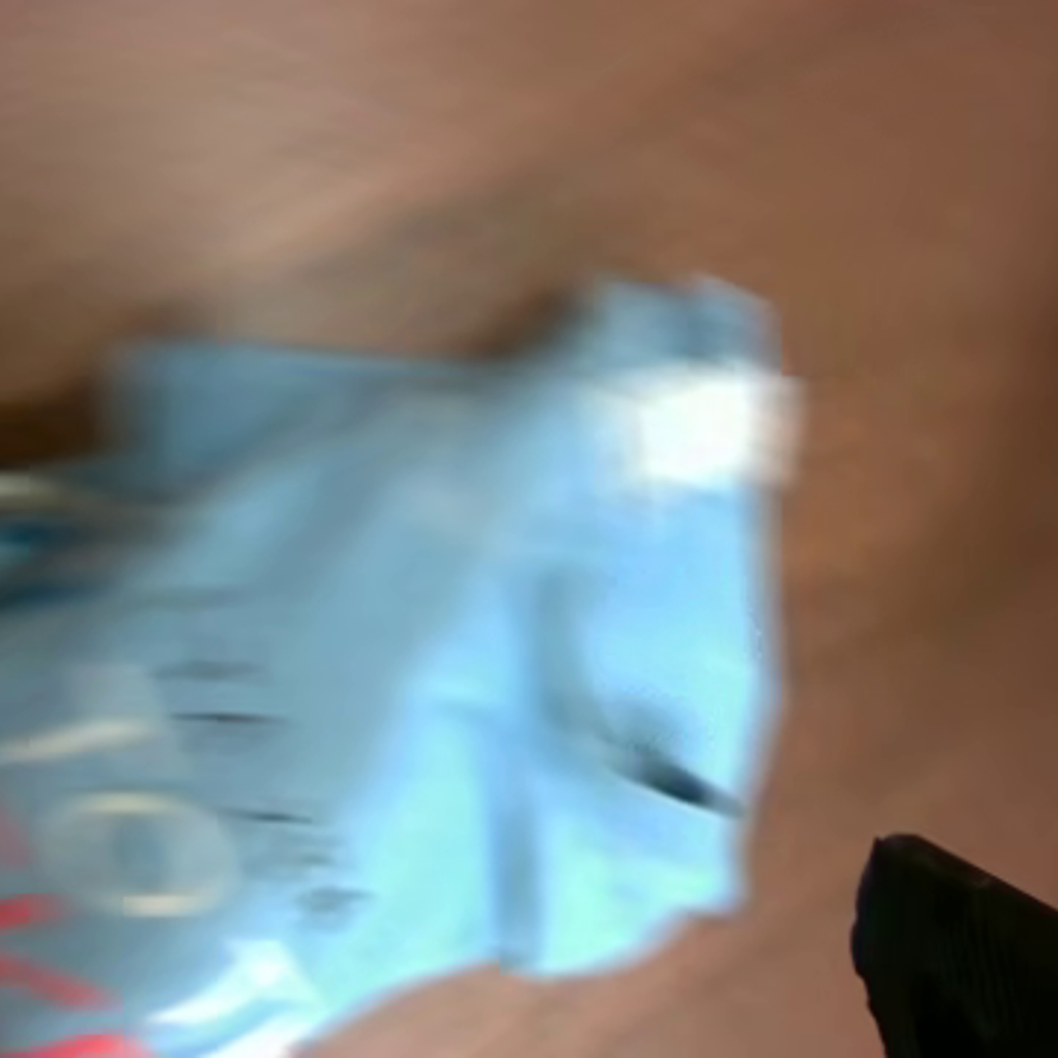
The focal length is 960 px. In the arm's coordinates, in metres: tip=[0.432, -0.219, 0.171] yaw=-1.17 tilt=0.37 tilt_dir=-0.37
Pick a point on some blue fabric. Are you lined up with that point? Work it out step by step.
Blue fabric: pixel (436, 642)
Where the gripper would land: (254, 565)
Error right in the image ≈ 0.044 m
Error up in the image ≈ -0.022 m
Image right, in the arm's axes = (cos(yaw), sin(yaw)) = (cos(-1.17), sin(-1.17)) = (0.390, -0.921)
Image up, in the arm's axes = (-sin(yaw), cos(yaw)) = (0.921, 0.390)
Move = error right * image right + error up * image up = 0.044 * (0.390, -0.921) + (-0.022) * (0.921, 0.390) = (-0.003, -0.049) m
Target = tip + move = (0.432, -0.219) + (-0.003, -0.049) = (0.429, -0.268) m
Length of the move = sqrt((-0.003)^2 + (-0.049)^2) = 0.049 m
Lined up (within 0.02 m)? 0.049 >= 0.02, so no
